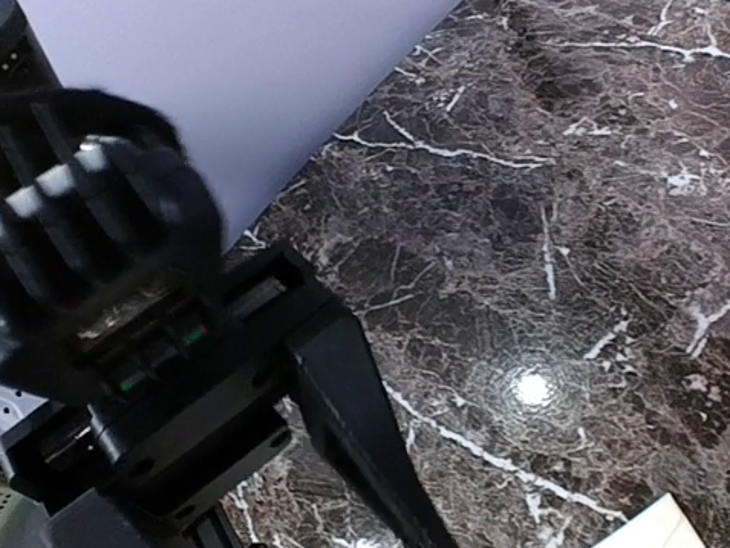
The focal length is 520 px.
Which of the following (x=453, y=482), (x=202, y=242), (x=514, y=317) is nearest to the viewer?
(x=202, y=242)

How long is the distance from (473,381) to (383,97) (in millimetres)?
384

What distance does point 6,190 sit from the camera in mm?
50

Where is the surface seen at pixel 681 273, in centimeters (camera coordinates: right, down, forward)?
(22.3, -0.3, 32.4)

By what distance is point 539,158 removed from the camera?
1.451 ft

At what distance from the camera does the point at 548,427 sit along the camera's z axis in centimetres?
32.5

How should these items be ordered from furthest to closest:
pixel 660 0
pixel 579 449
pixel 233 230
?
pixel 233 230, pixel 660 0, pixel 579 449

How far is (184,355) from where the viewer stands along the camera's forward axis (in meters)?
0.122

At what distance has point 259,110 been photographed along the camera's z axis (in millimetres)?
616

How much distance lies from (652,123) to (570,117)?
80 mm

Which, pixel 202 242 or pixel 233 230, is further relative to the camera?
pixel 233 230

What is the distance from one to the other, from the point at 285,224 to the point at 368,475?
488mm

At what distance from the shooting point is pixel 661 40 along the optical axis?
0.428m

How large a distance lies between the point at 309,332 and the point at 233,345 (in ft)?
0.063

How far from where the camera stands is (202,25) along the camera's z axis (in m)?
0.530

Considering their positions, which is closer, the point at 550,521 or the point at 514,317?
the point at 550,521

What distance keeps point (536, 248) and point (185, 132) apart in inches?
16.19

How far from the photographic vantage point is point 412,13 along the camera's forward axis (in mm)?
668

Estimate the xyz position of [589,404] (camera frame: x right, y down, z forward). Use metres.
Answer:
(0.149, 0.084, 0.318)

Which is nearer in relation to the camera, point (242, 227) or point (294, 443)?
point (294, 443)

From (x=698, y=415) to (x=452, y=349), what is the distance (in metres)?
0.189

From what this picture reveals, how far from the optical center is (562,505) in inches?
11.53

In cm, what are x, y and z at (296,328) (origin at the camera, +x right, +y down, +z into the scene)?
(-1.7, 1.3, 12.9)
